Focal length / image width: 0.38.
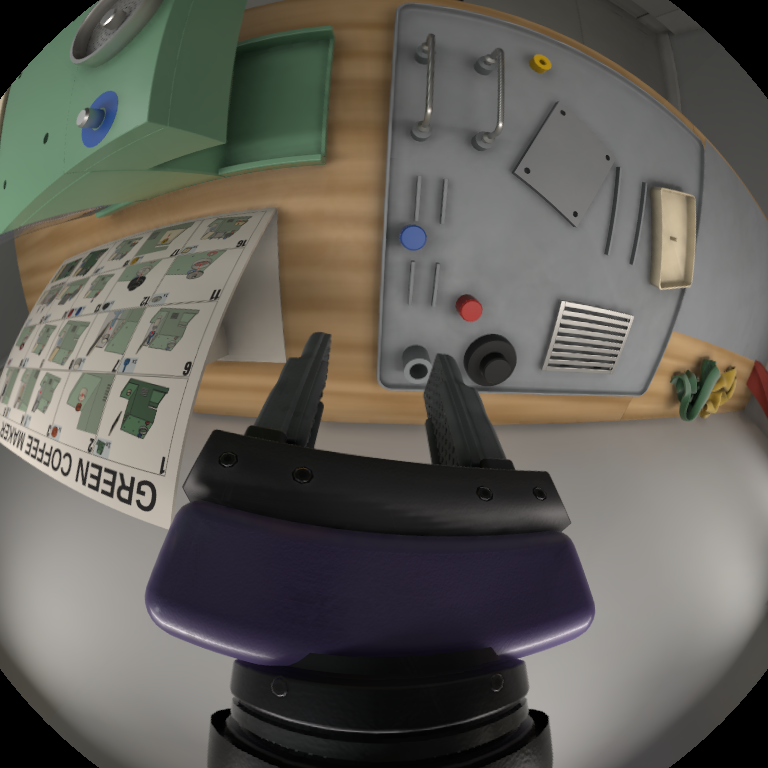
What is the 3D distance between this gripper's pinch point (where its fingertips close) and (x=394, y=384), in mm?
221

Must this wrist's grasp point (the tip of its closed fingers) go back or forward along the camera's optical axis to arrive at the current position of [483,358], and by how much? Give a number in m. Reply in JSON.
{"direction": "forward", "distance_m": 0.182}

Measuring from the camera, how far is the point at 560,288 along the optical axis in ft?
0.983

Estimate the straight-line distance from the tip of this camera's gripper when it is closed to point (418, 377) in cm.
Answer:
18.6

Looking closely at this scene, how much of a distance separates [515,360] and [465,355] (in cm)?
6.6

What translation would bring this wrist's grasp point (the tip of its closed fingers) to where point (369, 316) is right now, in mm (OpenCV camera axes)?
(-15, -69, 176)

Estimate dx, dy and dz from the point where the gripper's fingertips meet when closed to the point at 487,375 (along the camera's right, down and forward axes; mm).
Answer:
(126, 0, 178)

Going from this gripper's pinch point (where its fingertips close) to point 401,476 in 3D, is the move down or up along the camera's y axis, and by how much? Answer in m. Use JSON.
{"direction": "down", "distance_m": 0.031}

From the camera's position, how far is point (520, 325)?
1.081 feet

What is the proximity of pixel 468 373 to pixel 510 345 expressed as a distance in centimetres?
6.4

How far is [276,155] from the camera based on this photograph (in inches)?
8.48

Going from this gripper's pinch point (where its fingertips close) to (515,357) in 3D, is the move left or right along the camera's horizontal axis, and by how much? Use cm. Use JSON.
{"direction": "right", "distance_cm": 16.8}

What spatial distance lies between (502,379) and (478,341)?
0.056 metres

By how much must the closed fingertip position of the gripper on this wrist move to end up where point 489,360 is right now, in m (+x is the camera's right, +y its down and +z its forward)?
(0.126, -0.018, 0.170)

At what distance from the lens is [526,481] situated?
0.228 ft

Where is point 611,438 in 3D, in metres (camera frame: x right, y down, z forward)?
(0.414, 0.099, 0.404)

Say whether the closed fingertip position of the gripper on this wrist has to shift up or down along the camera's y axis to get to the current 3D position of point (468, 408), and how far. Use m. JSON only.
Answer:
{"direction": "down", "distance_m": 0.019}

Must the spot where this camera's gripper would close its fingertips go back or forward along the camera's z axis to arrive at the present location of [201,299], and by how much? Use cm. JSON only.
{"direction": "forward", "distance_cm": 3.5}

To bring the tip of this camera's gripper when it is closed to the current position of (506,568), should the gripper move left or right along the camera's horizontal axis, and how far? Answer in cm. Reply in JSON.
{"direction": "right", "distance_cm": 2.7}

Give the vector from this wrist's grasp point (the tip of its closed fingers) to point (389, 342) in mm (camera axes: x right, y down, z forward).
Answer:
(9, -40, 190)
